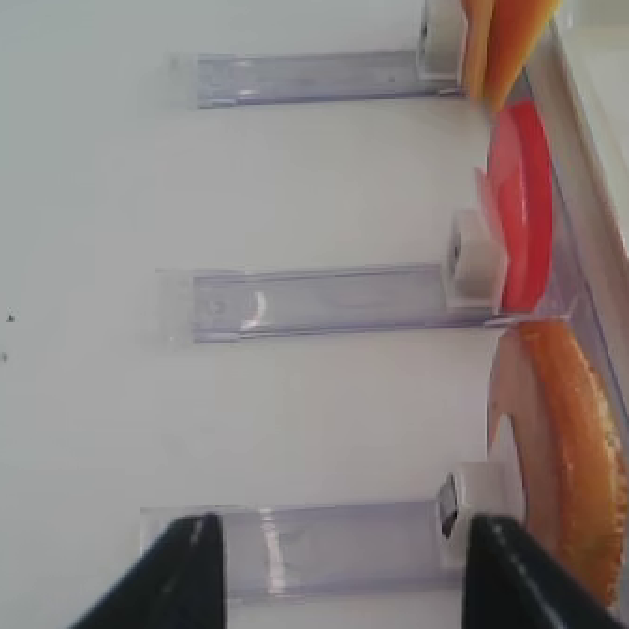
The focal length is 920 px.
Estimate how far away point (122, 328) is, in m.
0.386
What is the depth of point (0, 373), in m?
0.373
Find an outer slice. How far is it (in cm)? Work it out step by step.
Location: (545, 386)
Endpoints: (518, 327), (610, 604)
Size in pixels = √((610 − 518)² + (604 − 327)²) = 292 px
Actual size ≈ 8.4 cm
Distance from the camera = focal length × actual size / size in pixels = 920 × 8.4 / 292 = 26.5 cm
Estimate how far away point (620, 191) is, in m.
0.434
